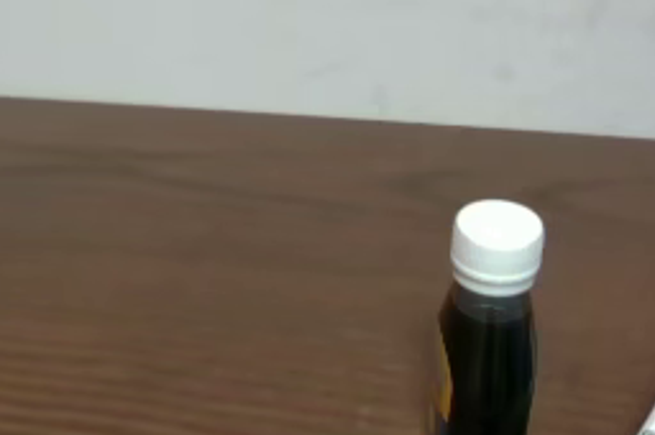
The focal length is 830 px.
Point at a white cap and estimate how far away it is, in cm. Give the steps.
Location: (495, 229)
Edges: (491, 295), (502, 201)
Span in pixels = √((502 − 491)² + (295 − 201)²) = 95 px
True span ≈ 3.2 cm
Distance = focal length × true span ÷ span in pixels = 830 × 3.2 ÷ 95 = 28.0 cm
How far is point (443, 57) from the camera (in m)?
0.59
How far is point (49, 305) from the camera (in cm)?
41.3
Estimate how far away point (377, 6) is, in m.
0.57
